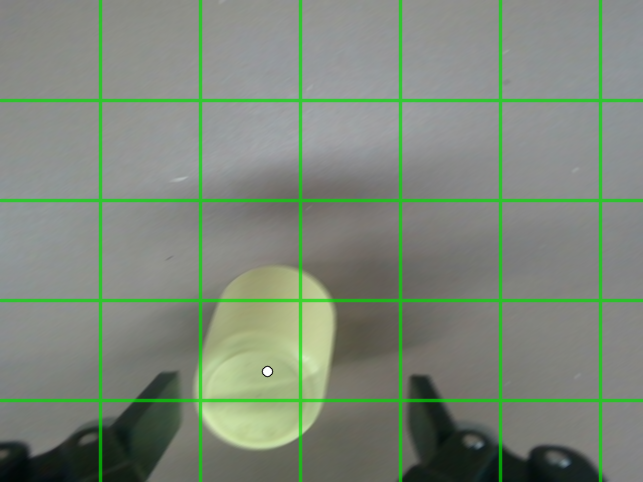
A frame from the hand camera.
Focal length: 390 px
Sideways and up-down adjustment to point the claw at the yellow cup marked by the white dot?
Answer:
Left 1.3 cm, up 0.6 cm.
